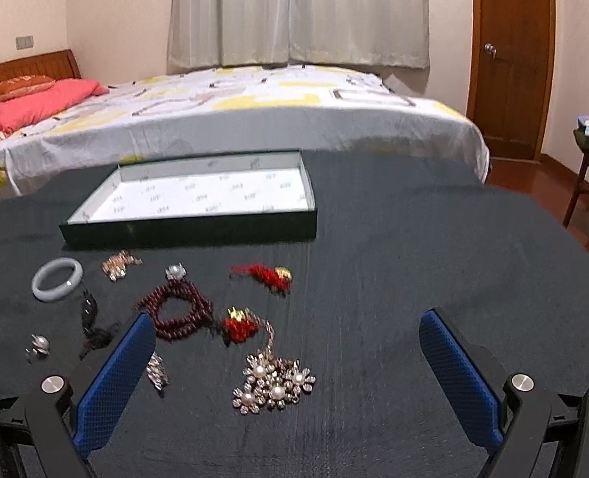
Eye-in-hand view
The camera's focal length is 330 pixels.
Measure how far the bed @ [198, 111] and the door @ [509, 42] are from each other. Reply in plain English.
Between the bed @ [198, 111] and the door @ [509, 42], the distance is 2281 mm.
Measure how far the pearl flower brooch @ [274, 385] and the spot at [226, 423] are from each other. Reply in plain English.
Between the pearl flower brooch @ [274, 385] and the spot at [226, 423], the distance is 43 mm.
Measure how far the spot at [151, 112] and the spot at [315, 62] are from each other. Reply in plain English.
Between the spot at [151, 112] and the spot at [315, 62], the distance is 1330 mm.
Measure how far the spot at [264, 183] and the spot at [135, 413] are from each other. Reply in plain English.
Between the spot at [264, 183] and the spot at [135, 413], the distance is 375 mm.
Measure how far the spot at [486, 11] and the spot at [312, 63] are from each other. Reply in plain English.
Between the spot at [486, 11] and the spot at [312, 63], the distance is 1322 mm.
